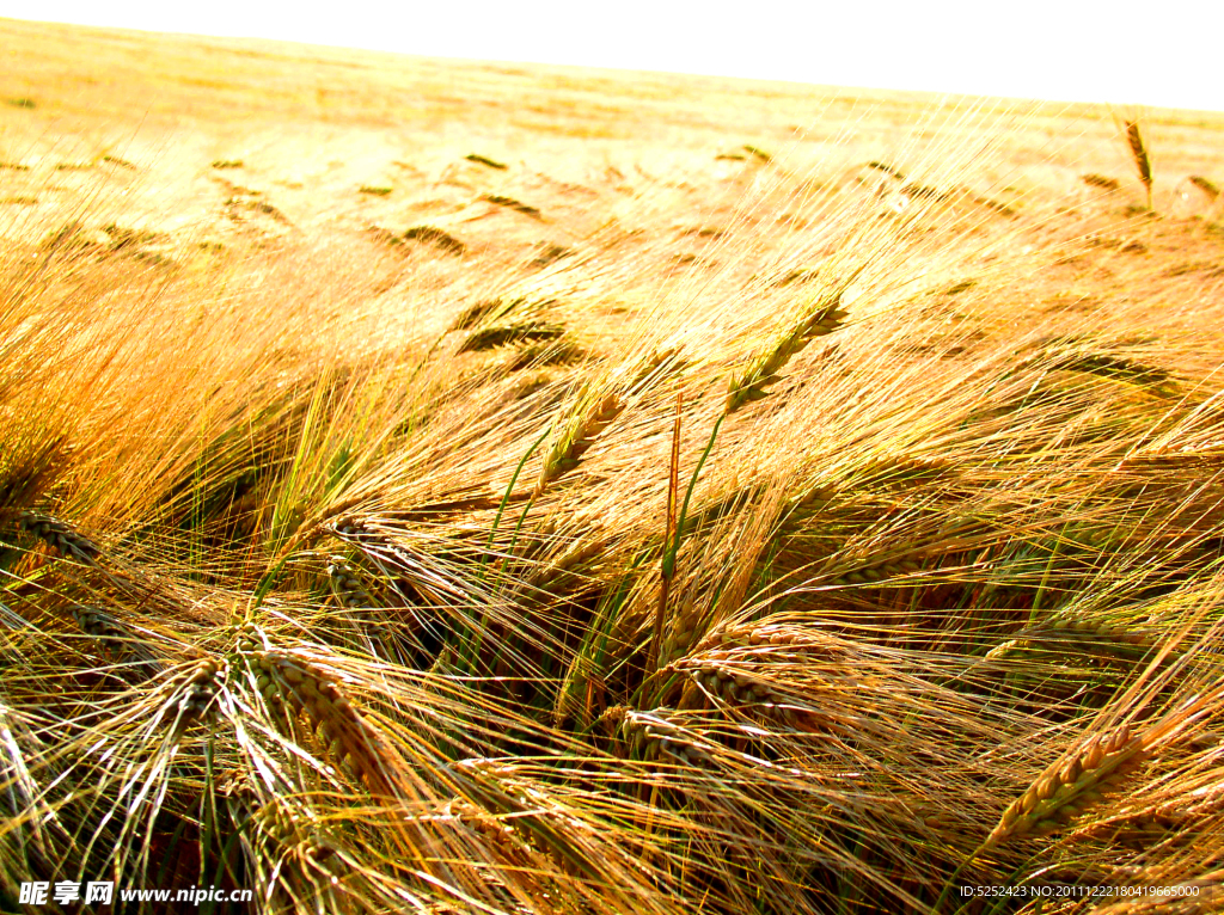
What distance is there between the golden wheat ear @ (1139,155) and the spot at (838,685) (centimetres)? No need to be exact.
Close to 76 centimetres.

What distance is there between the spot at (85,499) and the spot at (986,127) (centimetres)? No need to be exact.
Close to 56 centimetres.

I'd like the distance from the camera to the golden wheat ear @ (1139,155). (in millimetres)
It's 963 millimetres away.

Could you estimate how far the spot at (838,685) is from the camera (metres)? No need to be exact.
Looks like 0.47 metres.

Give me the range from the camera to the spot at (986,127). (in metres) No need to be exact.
The spot at (986,127) sits about 0.56 metres away.

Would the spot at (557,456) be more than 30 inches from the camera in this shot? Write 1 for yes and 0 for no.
0

